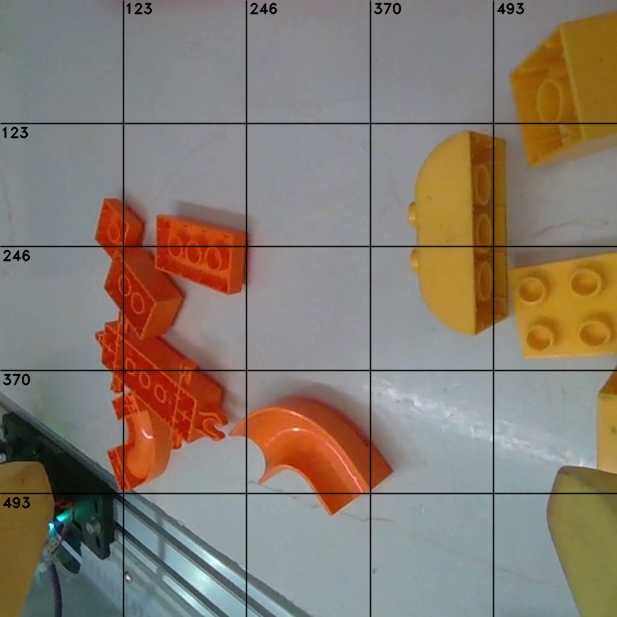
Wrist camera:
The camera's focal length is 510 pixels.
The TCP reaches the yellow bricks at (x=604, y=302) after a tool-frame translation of 0.094 meters right, 0.005 meters up and 0.070 meters forward.
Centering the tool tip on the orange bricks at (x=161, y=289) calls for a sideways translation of 0.080 meters left.
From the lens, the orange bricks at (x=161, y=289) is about 0.295 meters away.
